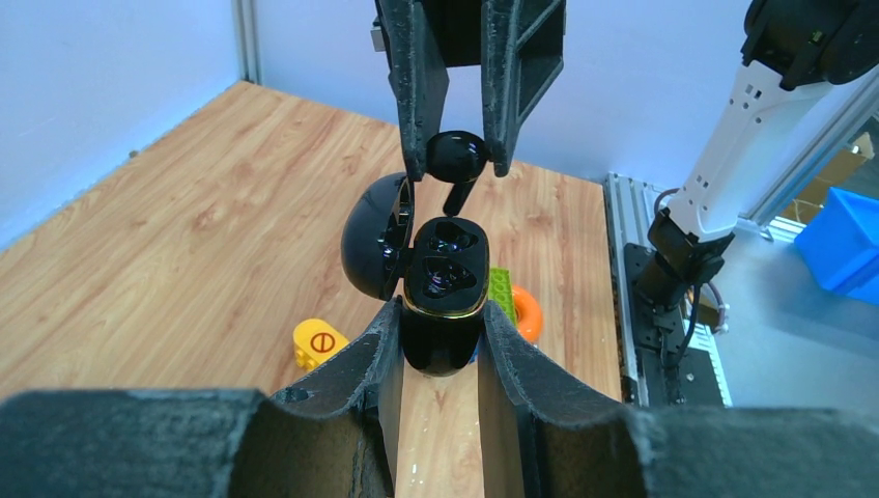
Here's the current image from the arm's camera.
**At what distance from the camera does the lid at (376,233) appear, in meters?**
about 0.111 m

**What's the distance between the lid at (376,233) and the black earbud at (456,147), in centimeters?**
about 3.7 cm

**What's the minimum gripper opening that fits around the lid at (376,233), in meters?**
about 0.018 m

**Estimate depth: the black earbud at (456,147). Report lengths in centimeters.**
about 12.9 cm

